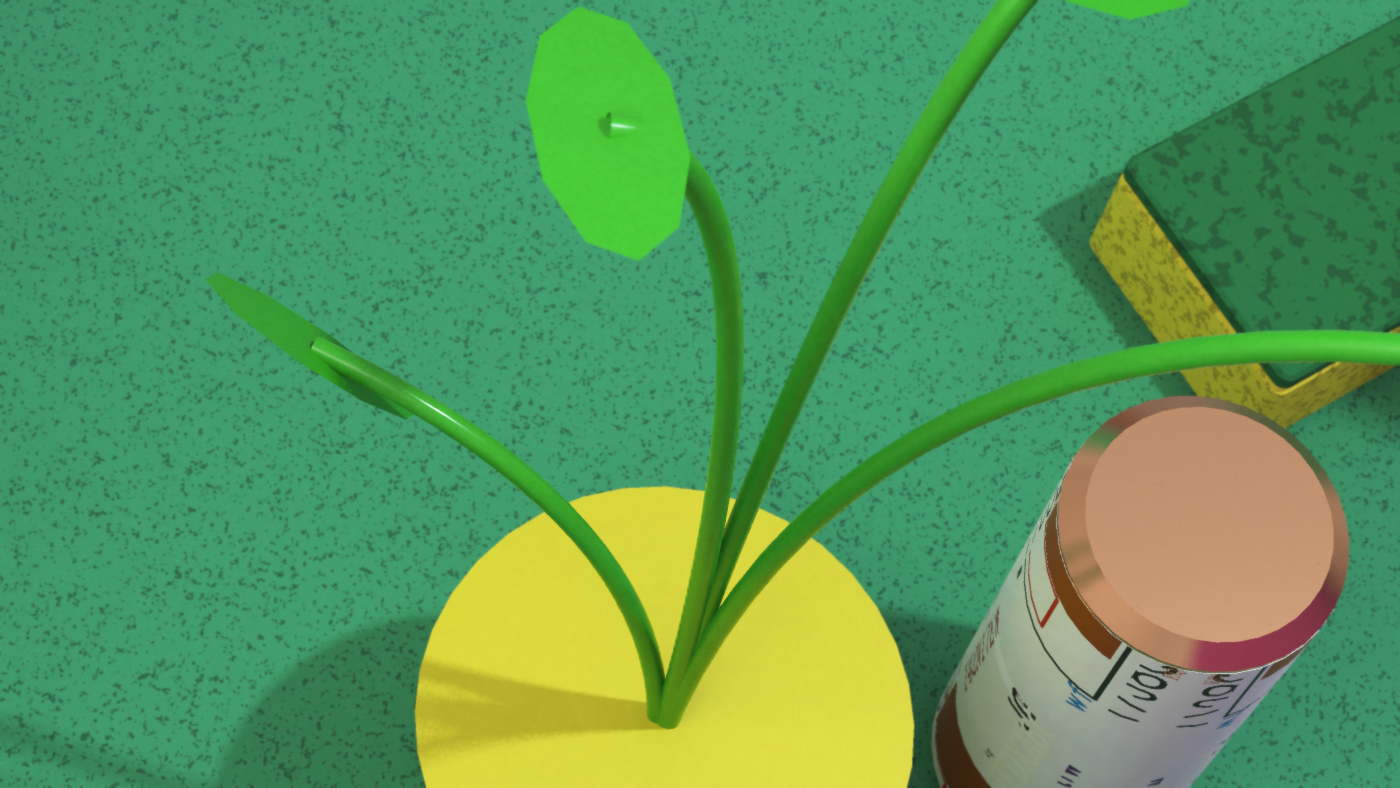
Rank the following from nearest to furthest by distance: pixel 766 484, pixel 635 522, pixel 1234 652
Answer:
pixel 766 484 → pixel 1234 652 → pixel 635 522

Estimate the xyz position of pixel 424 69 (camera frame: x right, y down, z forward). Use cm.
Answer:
(-6.3, -7.5, 75.0)

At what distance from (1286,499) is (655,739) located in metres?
0.123

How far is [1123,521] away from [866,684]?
0.065 meters

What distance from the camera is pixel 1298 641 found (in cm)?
57.3

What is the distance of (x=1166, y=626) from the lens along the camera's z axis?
0.568 metres

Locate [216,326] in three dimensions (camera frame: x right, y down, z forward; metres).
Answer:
(-0.106, -0.015, 0.718)

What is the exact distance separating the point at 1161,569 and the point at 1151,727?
0.131 ft

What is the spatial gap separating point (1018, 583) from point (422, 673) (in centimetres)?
11.2

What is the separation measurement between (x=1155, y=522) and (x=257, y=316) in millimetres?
165

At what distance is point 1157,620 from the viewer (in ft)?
1.865

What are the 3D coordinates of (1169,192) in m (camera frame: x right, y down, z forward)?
(0.103, -0.044, 0.713)

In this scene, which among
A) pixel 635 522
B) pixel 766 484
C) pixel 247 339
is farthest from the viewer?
pixel 247 339

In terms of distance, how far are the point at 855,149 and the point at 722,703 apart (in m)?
0.190

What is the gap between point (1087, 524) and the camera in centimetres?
57.4

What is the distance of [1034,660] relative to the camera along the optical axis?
606mm

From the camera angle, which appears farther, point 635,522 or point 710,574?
point 635,522

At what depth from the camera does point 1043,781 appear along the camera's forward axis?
639 mm

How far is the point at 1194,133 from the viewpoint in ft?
2.362

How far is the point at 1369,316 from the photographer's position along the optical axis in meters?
0.706

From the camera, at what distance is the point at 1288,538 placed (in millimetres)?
578

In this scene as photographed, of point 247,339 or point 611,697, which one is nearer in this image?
point 611,697

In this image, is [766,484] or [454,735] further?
[454,735]
